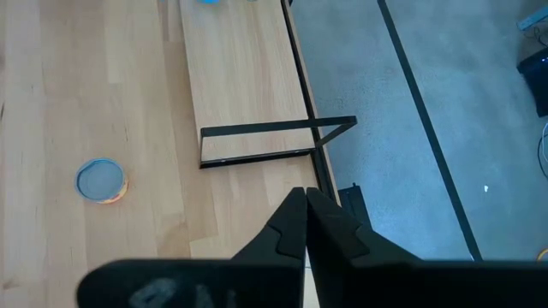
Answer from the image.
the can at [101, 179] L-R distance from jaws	Left by 26.2 cm.
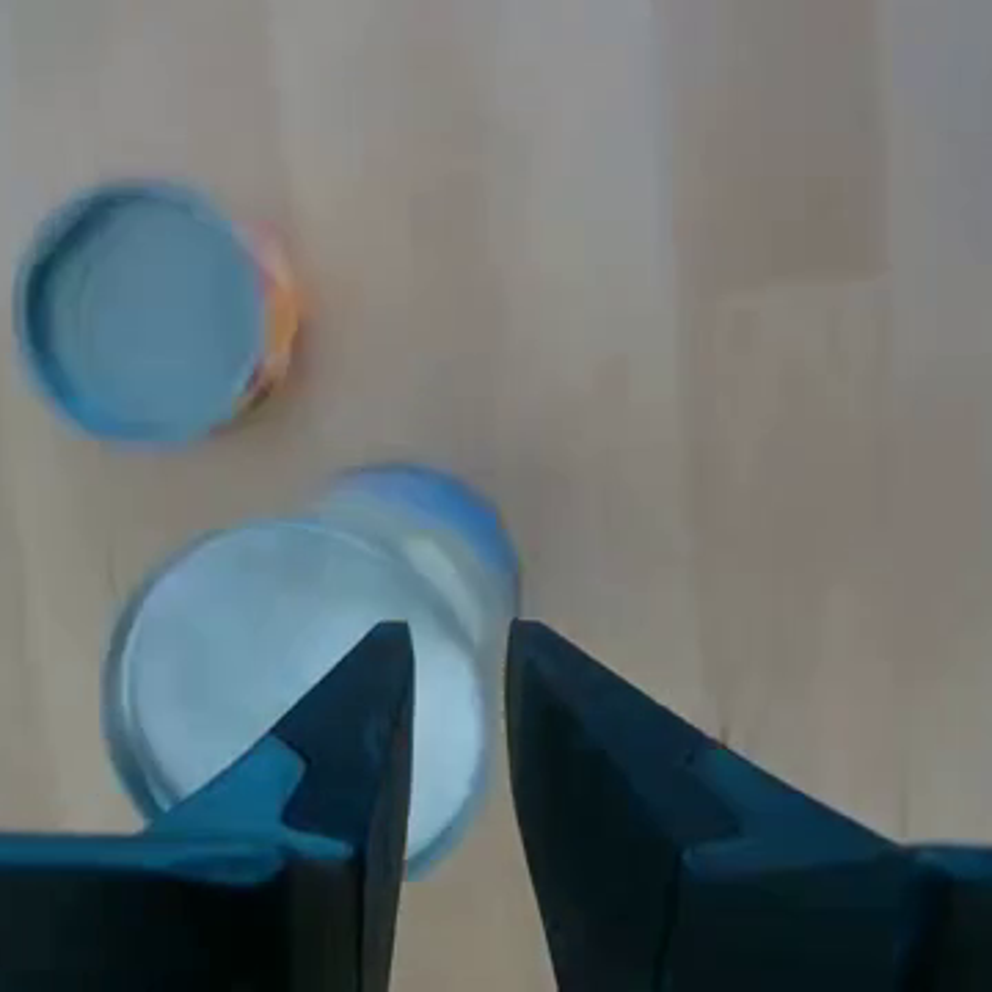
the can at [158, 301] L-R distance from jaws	Left by 6.2 cm.
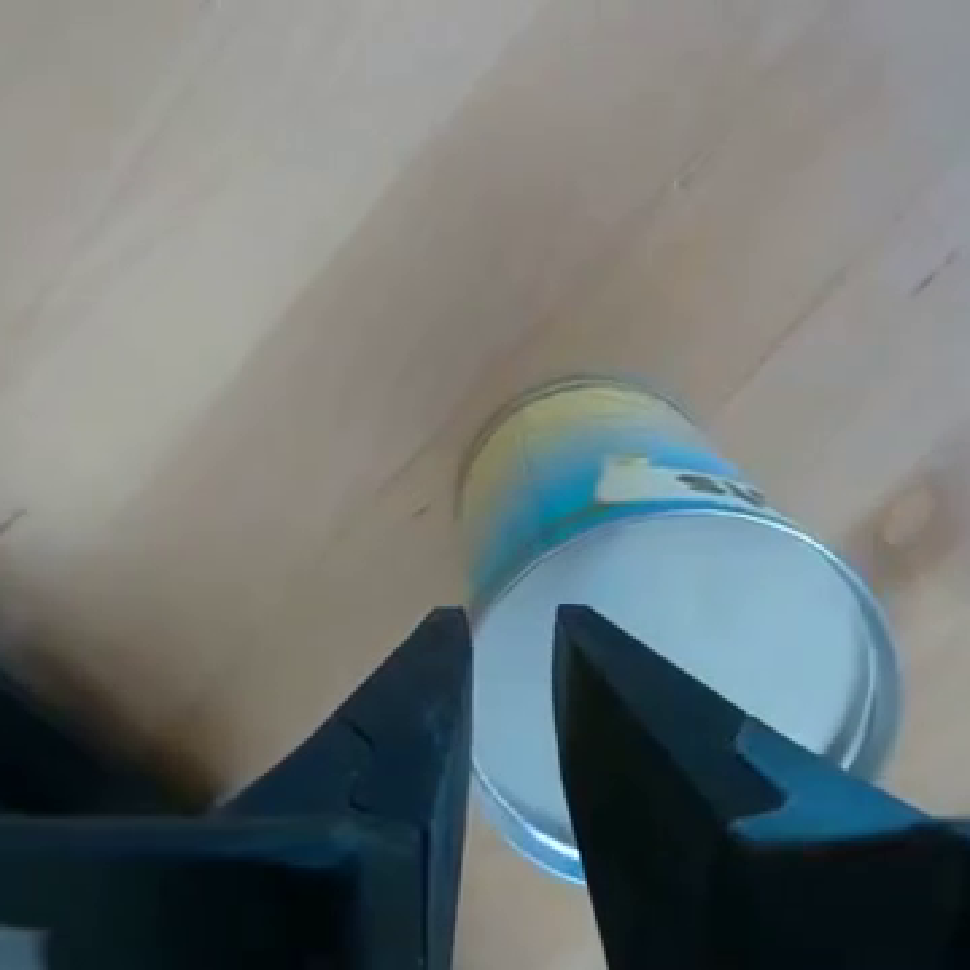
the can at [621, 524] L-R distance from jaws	Right by 1.9 cm.
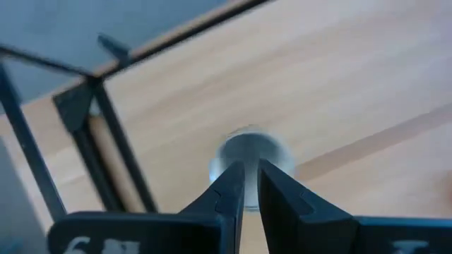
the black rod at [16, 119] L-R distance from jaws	Left by 33.9 cm.
